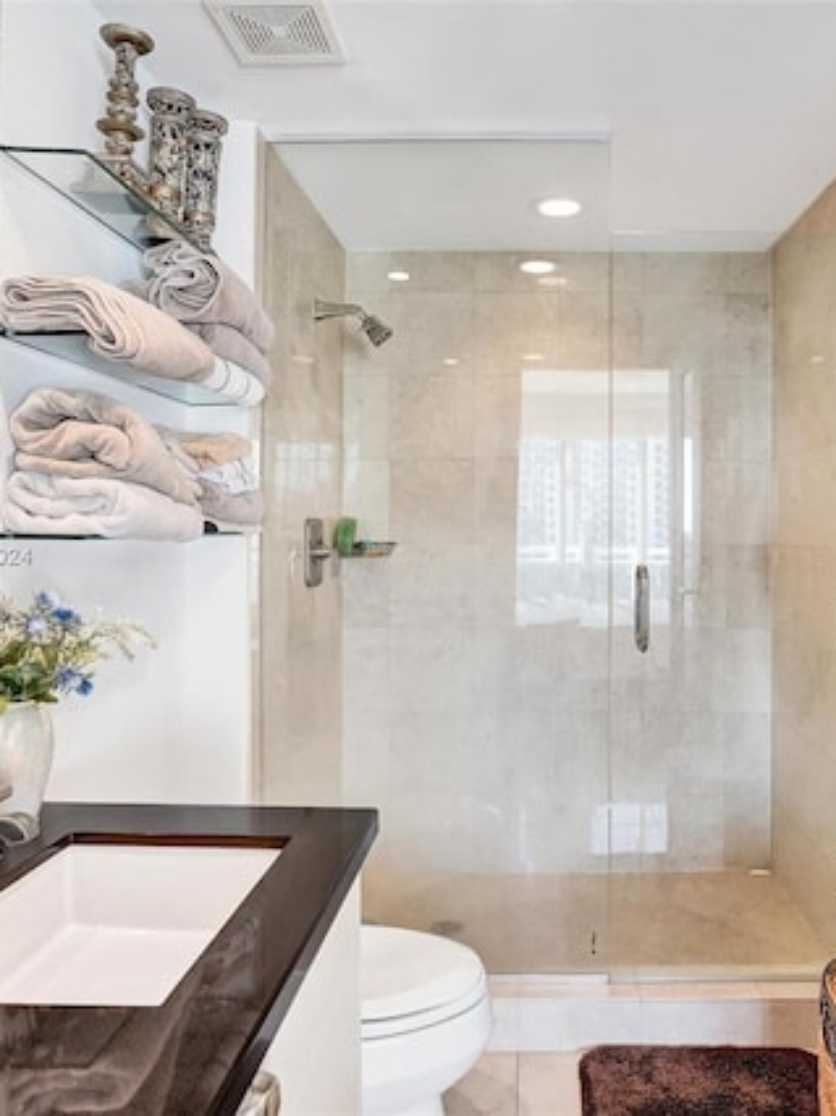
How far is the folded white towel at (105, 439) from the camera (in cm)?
136.9
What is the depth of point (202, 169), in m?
1.81
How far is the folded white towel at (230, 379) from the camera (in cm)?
172.1
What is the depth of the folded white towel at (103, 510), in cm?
134.5
